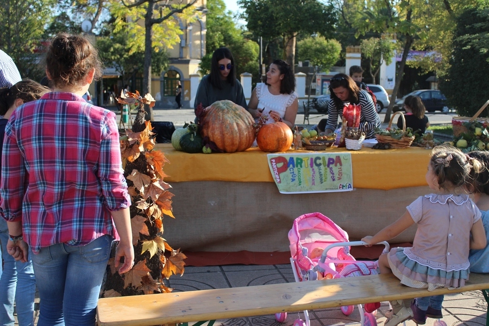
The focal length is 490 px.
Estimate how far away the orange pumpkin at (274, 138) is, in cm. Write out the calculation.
Opposite edges: (256, 137), (293, 137)
Actual size: about 33.1 cm
Apparent size = 293 - 256 = 37 px
Distance from the camera = focal length * actual size / apparent size = 490 * 33.1 / 37 = 438.4 cm
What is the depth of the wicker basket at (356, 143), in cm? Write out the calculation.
Opposite edges: (344, 139), (364, 139)
Actual size: about 18.7 cm
Apparent size = 364 - 344 = 20 px
Distance from the camera = focal length * actual size / apparent size = 490 * 18.7 / 20 = 458.1 cm
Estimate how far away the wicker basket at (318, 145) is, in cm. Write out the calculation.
Opposite edges: (302, 145), (332, 144)
Actual size: about 28.4 cm
Apparent size = sqrt((332 - 302)^2 + (145 - 144)^2) = 30 px
Distance from the camera = focal length * actual size / apparent size = 490 * 28.4 / 30 = 463.9 cm
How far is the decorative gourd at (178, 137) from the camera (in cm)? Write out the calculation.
Opposite edges: (186, 127), (176, 150)
Actual size: about 22.7 cm
Apparent size = sqrt((186 - 176)^2 + (150 - 127)^2) = 25 px
Distance from the camera = focal length * actual size / apparent size = 490 * 22.7 / 25 = 444.9 cm
